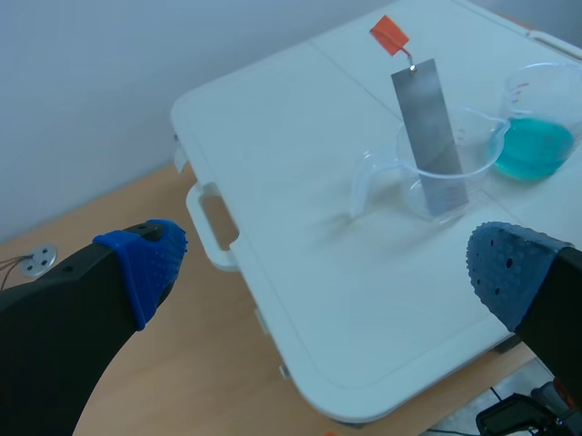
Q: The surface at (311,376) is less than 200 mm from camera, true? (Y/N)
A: N
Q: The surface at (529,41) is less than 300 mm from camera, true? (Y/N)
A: N
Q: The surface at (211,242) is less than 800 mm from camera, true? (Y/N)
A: Y
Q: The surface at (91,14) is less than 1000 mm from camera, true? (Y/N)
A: Y
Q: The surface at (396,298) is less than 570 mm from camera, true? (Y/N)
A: Y
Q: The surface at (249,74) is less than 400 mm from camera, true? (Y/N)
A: N
